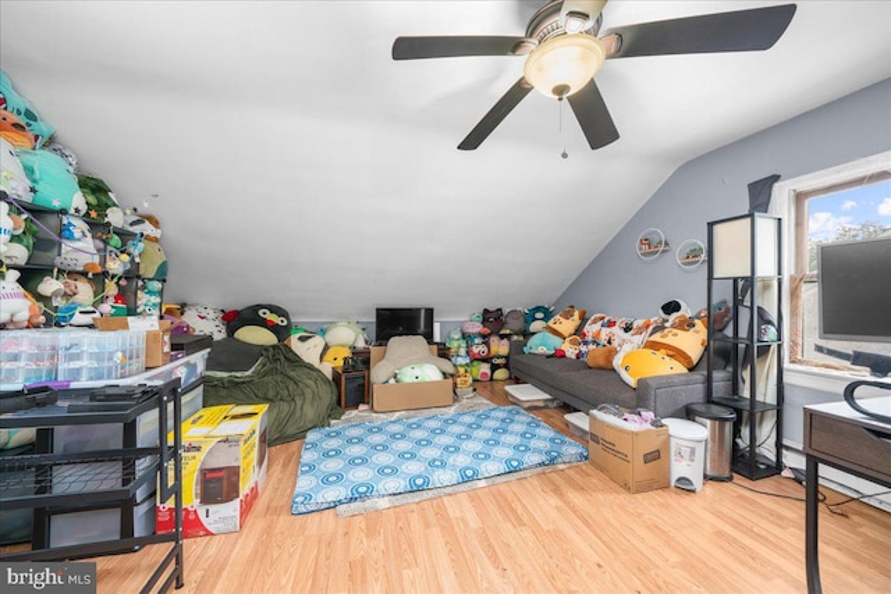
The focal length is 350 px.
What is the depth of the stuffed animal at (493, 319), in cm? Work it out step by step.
Edges: (489, 308), (489, 335)
True span: about 35.1 cm
Span in pixels = 335 - 308 = 27 px
Depth = focal length * true span / span in pixels = 350 * 35.1 / 27 = 455.0 cm
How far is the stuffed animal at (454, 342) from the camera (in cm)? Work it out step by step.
Edges: (456, 328), (456, 356)
True span: about 35.4 cm
Span in pixels = 356 - 328 = 28 px
Depth = focal length * true span / span in pixels = 350 * 35.4 / 28 = 442.5 cm
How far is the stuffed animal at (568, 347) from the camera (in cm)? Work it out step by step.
Edges: (556, 350), (580, 350)
True span: about 27.1 cm
Span in pixels = 580 - 556 = 24 px
Depth = focal length * true span / span in pixels = 350 * 27.1 / 24 = 395.2 cm
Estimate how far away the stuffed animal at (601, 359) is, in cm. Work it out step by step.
Edges: (587, 353), (617, 353)
True span: about 28.1 cm
Span in pixels = 617 - 587 = 30 px
Depth = focal length * true span / span in pixels = 350 * 28.1 / 30 = 327.8 cm
